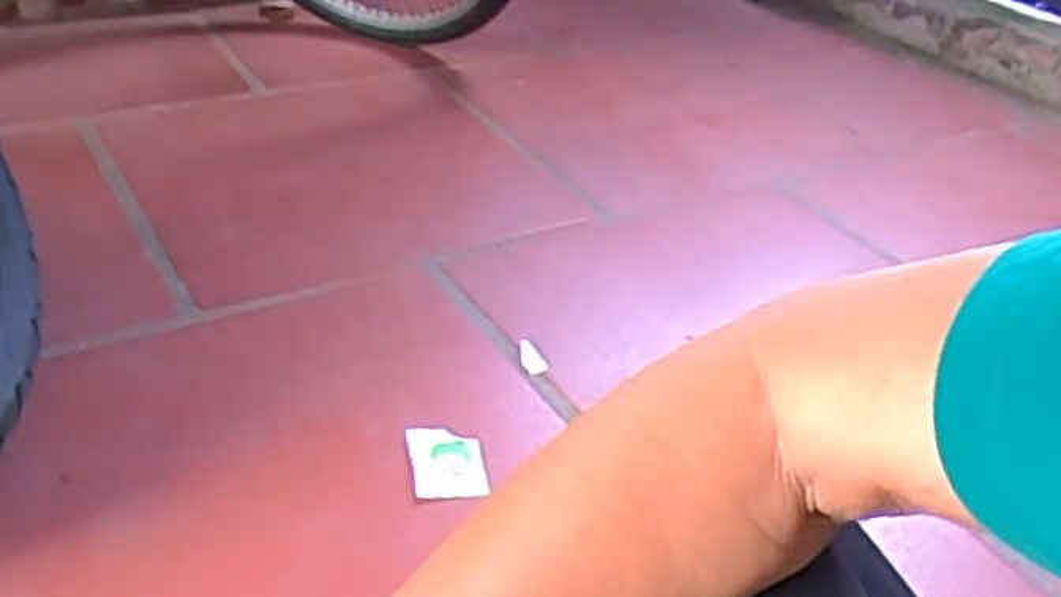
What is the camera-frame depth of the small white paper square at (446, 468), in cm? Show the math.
Edges: (409, 463), (484, 463)
Real size parallel to the image plane ~ 6.4 cm
Size in pixels = 484 - 409 = 75 px
Focal length ~ 1040 px
Distance = focal length * real size / size in pixels = 1040 * 6.4 / 75 = 88.7 cm
